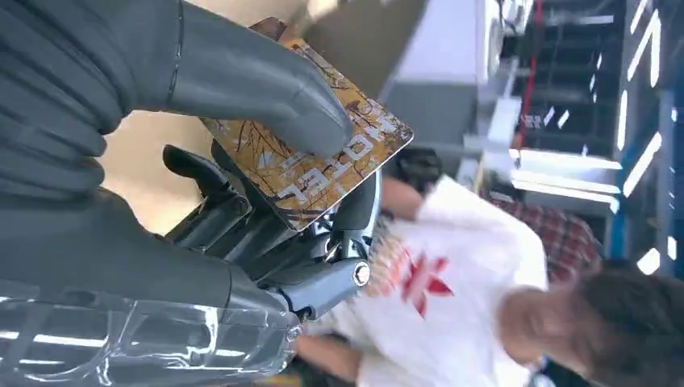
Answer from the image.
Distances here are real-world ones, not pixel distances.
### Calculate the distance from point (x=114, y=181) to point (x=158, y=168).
0.048m.

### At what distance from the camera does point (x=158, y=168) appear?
0.394m.

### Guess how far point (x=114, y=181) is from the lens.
0.357m.

